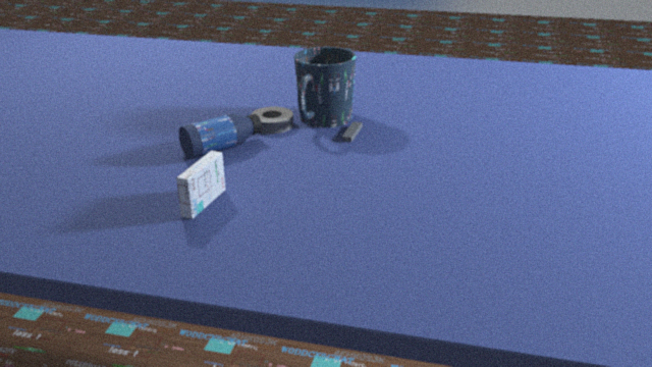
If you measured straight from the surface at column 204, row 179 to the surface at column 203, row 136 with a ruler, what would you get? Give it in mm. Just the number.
139
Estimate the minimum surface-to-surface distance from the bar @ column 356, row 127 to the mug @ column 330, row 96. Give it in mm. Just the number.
14
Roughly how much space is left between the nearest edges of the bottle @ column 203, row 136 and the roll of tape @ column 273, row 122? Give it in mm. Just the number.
12
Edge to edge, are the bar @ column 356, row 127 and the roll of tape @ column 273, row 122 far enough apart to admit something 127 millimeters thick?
No.
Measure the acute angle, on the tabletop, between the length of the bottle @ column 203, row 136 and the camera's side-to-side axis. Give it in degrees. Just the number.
35
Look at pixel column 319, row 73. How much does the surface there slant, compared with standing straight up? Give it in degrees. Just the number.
3
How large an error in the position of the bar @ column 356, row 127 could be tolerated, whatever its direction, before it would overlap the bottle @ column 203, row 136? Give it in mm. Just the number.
121
